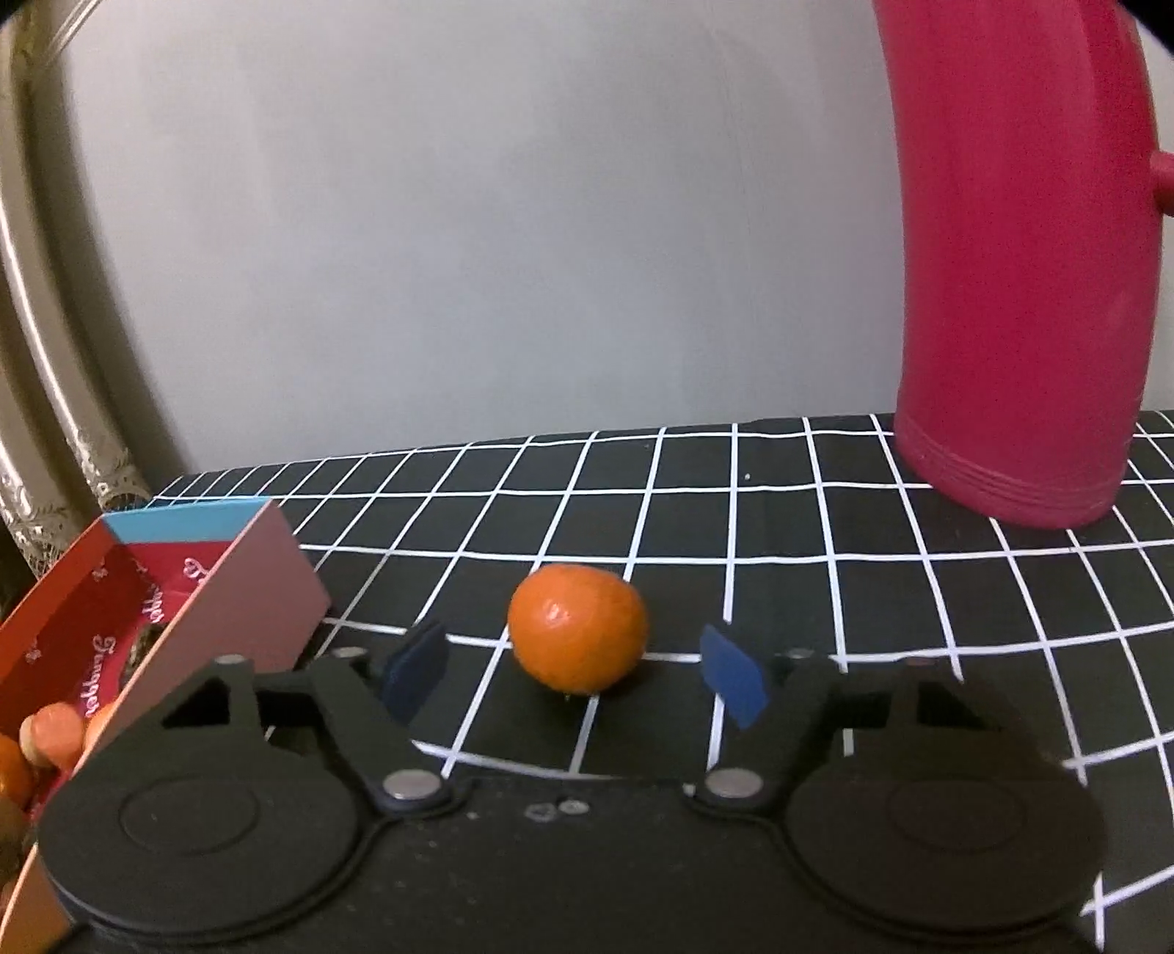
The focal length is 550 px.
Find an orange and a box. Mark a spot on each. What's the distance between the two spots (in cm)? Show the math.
Orange: pixel (577, 621), depth: about 14.7 cm
Box: pixel (218, 571), depth: about 16.0 cm
Gap across the image: about 12.6 cm
Depth gap = 16.0 - 14.7 = 1.3 cm
Distance = sqrt(gap across the image^2 + depth gap^2) = sqrt(12.6^2 + 1.3^2) = 12.7 cm
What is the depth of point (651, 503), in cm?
24.4
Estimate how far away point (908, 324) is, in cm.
20.9
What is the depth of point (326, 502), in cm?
31.0
